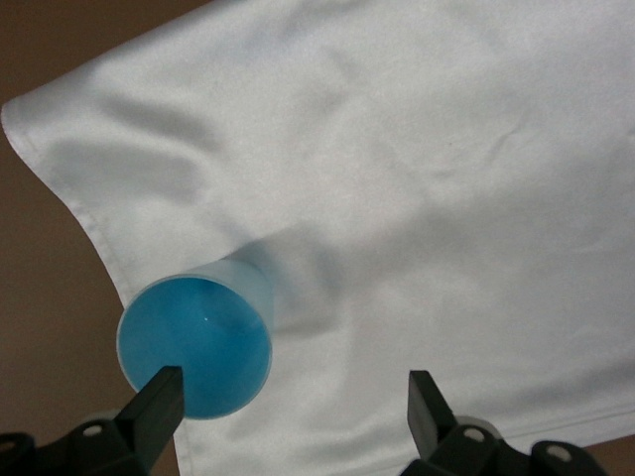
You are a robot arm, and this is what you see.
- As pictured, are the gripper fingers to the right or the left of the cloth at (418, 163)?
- Left
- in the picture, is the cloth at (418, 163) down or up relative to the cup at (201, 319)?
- Up
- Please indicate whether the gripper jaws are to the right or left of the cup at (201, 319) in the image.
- Right
